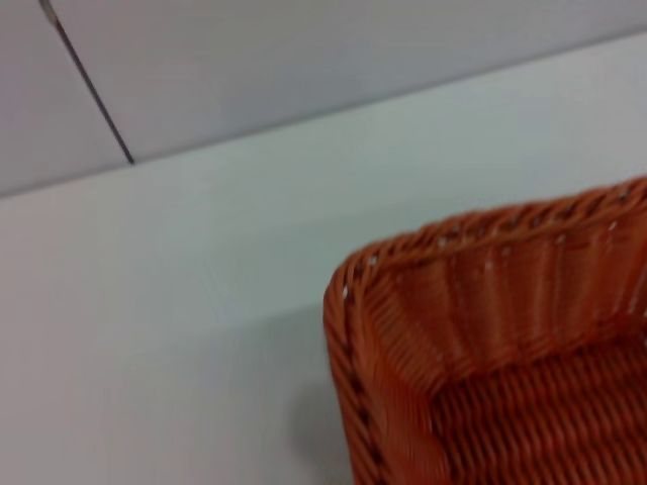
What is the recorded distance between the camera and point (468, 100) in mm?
437

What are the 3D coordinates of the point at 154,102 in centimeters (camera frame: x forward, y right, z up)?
(41.6, -10.9, 9.6)

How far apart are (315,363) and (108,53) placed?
223 mm

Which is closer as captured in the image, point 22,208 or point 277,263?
point 277,263

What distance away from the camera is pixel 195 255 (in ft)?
1.329

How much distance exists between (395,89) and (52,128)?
24.0 cm

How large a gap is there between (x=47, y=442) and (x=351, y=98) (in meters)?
0.298

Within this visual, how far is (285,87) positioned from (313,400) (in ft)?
0.703

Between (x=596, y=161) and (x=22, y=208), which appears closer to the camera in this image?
(x=596, y=161)

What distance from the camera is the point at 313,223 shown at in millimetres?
395

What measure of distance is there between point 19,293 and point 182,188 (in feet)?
0.417

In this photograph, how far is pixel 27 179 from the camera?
454 millimetres

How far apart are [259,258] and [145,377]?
99 millimetres

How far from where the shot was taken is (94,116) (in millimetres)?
417

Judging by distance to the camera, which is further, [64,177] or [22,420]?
[64,177]

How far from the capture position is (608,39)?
0.461m

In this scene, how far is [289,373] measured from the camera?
0.345 m

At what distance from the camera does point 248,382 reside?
0.346 meters

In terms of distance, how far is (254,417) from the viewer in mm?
333

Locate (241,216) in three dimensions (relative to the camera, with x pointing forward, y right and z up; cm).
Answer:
(41.3, -5.1, 1.9)

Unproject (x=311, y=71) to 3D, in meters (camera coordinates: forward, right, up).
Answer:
(0.419, -0.003, 0.118)
